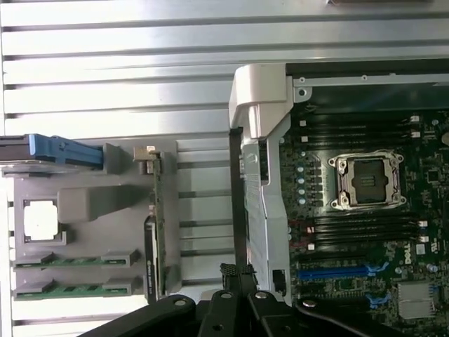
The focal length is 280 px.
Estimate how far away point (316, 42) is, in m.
0.389
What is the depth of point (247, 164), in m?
0.305
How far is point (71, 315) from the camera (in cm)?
36.6
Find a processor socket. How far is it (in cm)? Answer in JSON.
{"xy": [367, 175], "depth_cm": 36.3}
